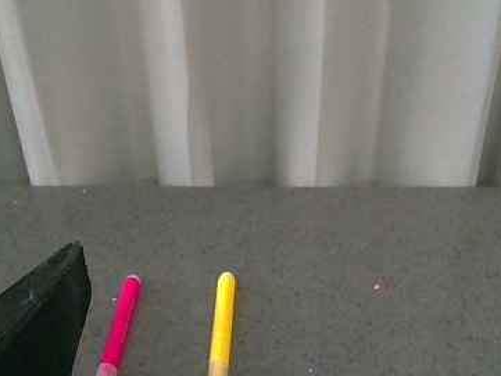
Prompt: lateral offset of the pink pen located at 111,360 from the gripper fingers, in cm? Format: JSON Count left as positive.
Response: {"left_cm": 12.4}

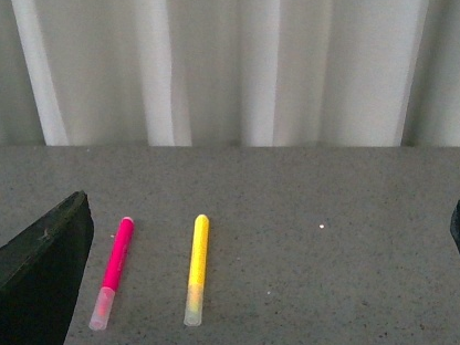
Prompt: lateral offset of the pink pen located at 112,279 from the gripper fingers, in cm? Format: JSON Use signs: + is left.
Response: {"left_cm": 12.3}

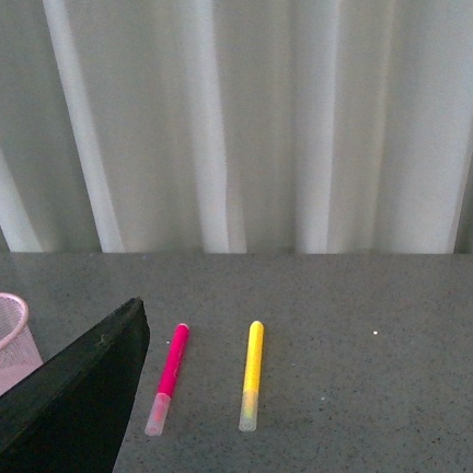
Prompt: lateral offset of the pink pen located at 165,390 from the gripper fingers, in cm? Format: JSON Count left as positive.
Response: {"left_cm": 12.4}

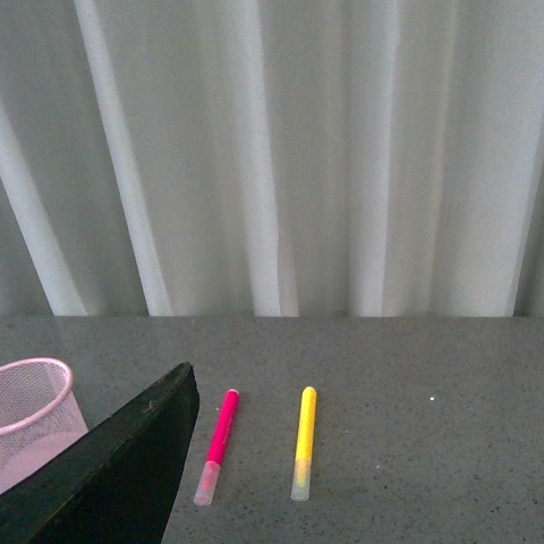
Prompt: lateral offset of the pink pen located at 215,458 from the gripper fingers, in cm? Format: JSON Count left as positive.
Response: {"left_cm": 12.4}

